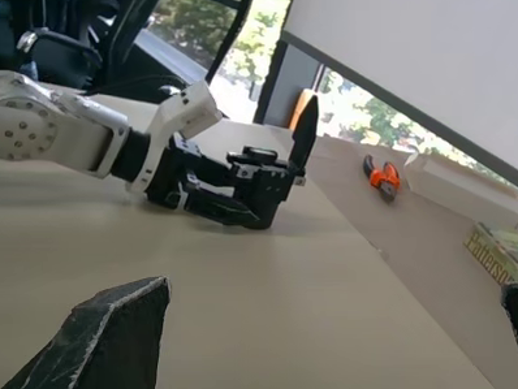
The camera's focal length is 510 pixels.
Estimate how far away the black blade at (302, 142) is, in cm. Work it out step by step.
Real size ≈ 7.0 cm
Edge pixels: (297, 170), (312, 97)
Apparent size = √((312 - 297)² + (170 - 97)²) = 75 px
Depth = focal length · real size / apparent size = 510 · 7.0 / 75 = 47.6 cm
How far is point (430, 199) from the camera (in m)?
0.78
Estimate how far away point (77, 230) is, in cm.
39.1
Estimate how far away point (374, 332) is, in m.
0.42
